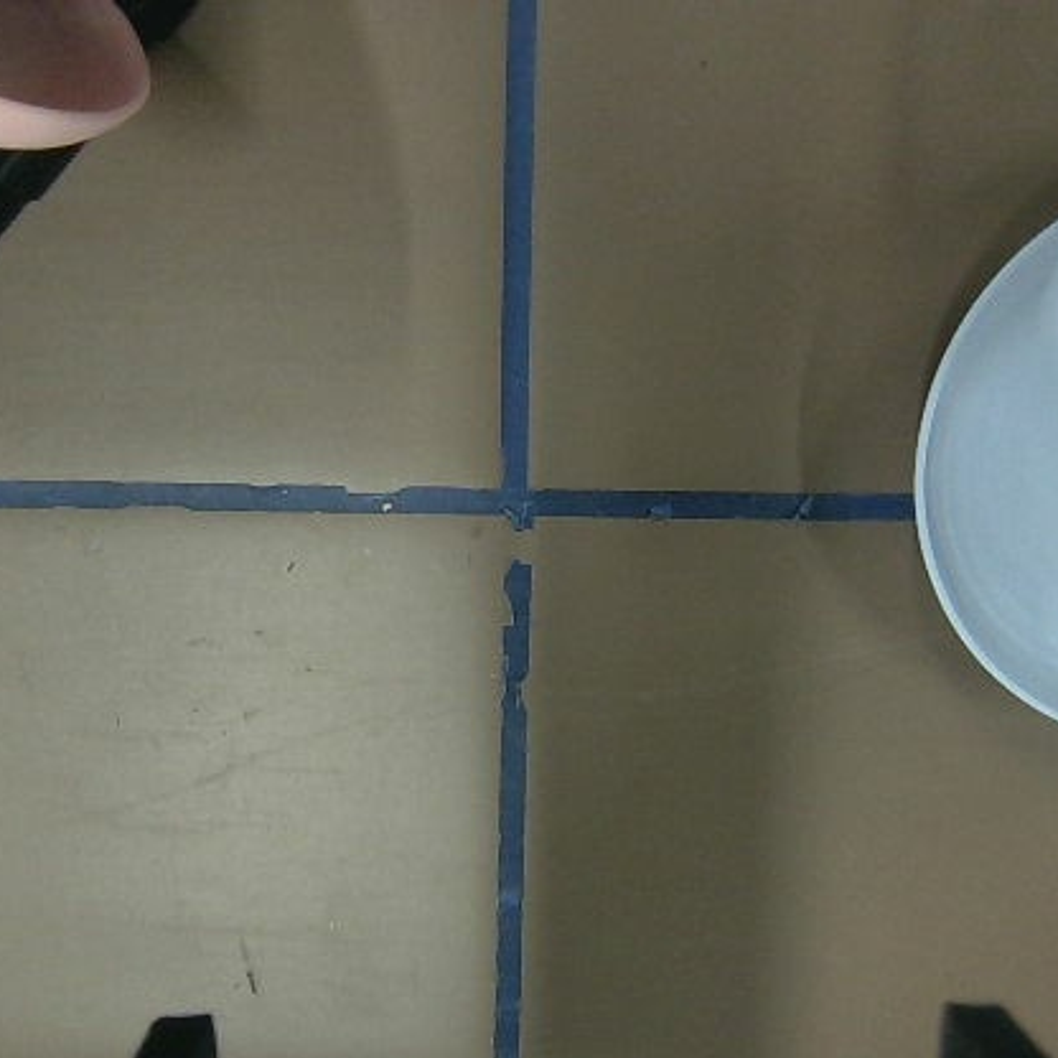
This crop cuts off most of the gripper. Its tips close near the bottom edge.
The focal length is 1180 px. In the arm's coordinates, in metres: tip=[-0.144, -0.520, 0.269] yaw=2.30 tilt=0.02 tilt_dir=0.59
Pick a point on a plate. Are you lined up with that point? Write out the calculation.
Plate: at (1049, 515)
Where the gripper would land: (518, 665)
Offset right in the image ≈ 0.193 m
Offset up in the image ≈ 0.052 m
Image right, in the arm's axes = (cos(yaw), sin(yaw)) = (cos(2.30), sin(2.30)) = (-0.666, 0.746)
Image up, in the arm's axes = (-sin(yaw), cos(yaw)) = (-0.746, -0.666)
Move = offset right × image right + offset up × image up = 0.193 × (-0.666, 0.746) + 0.052 × (-0.746, -0.666) = (-0.167, 0.109) m
Goal = tip + move = (-0.144, -0.520) + (-0.167, 0.109) = (-0.311, -0.411) m
Length of the move = √((-0.167)² + 0.109²) = 0.199 m
Lined up (within 0.02 m)? 0.199 ≥ 0.02, so no
